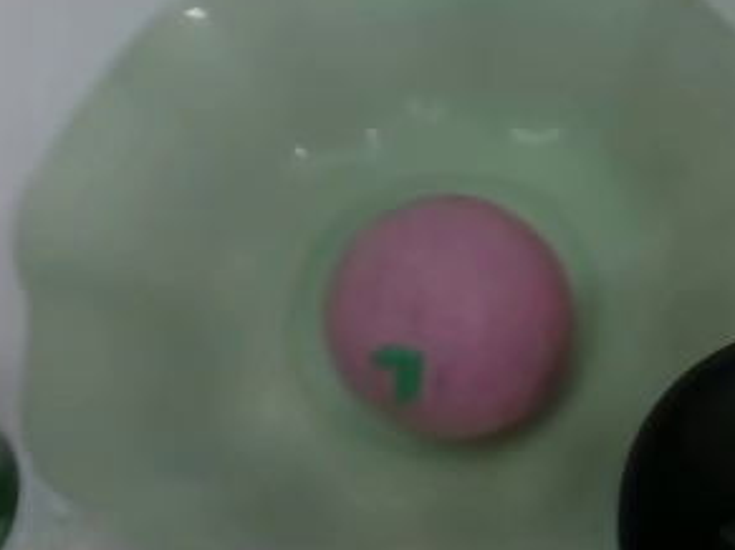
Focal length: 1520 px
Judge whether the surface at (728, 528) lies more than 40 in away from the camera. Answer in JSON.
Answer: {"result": false}
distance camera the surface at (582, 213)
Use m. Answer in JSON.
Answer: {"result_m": 0.453}
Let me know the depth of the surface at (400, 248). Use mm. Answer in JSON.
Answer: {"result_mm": 396}
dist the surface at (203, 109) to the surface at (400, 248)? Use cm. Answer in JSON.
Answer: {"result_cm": 9.3}
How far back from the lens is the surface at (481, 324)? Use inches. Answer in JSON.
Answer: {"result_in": 15.3}
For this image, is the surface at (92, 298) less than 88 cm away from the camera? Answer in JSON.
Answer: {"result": true}
